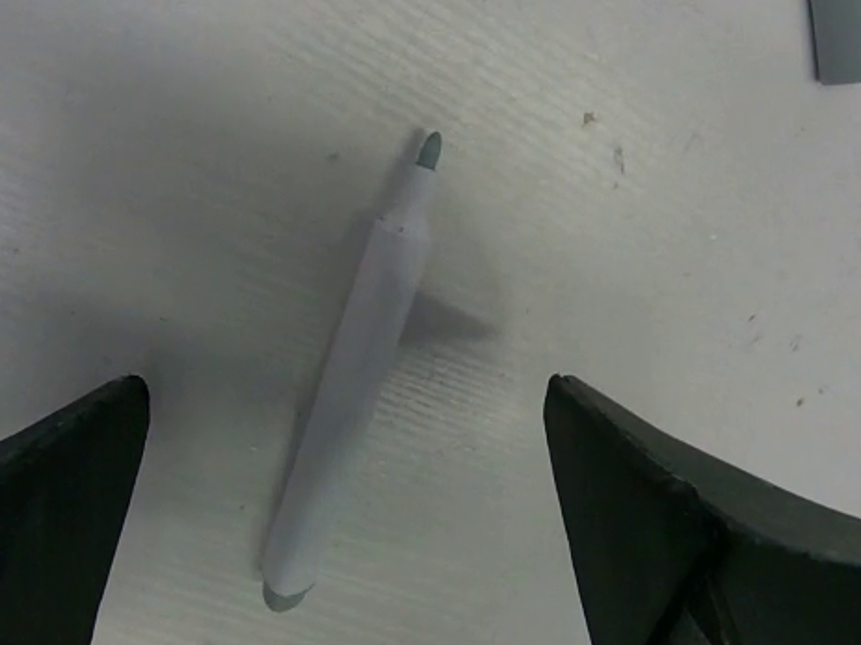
How wide does the white pen near (365, 344) measure?

1.3cm.

